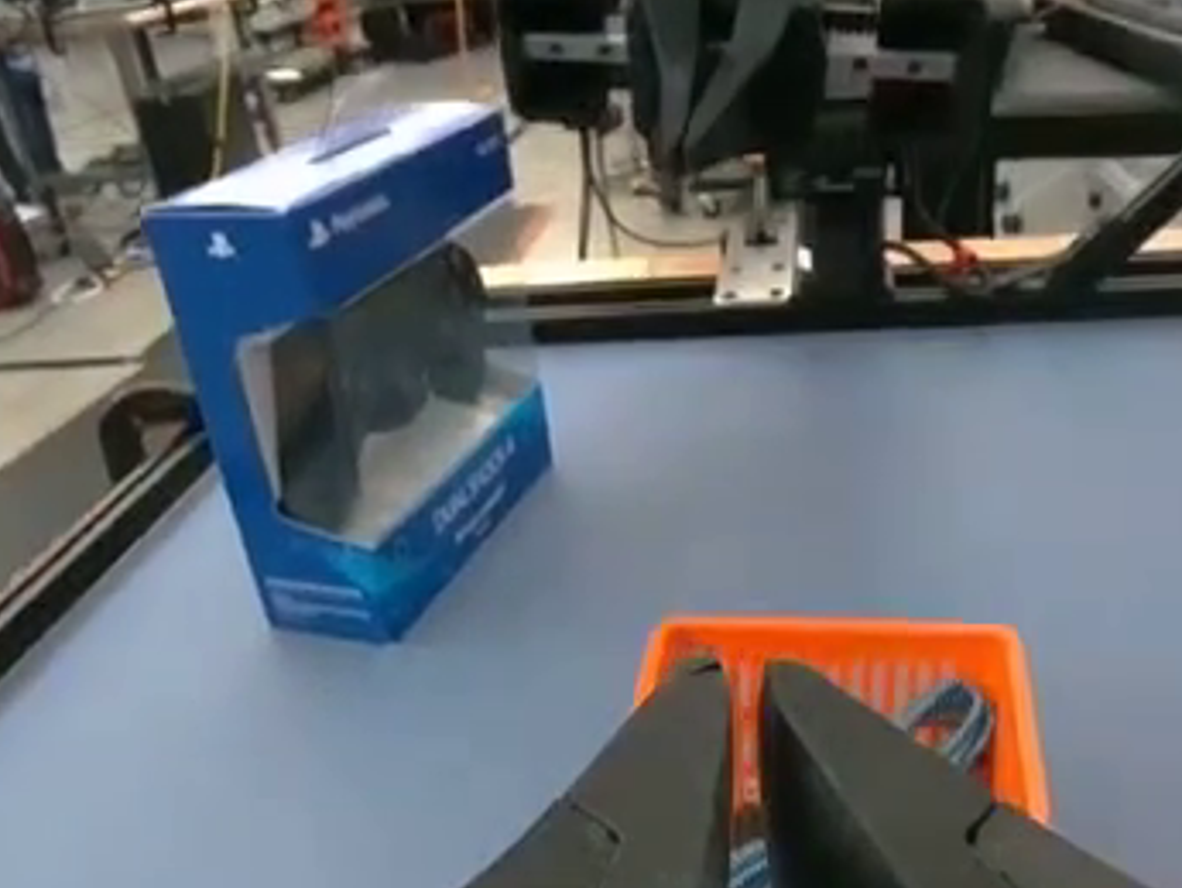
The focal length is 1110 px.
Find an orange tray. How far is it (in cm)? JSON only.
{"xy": [889, 660], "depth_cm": 36.8}
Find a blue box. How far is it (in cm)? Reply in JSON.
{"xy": [371, 399], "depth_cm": 46.1}
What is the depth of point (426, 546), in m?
0.505
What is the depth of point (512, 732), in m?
0.436
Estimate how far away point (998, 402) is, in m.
0.663
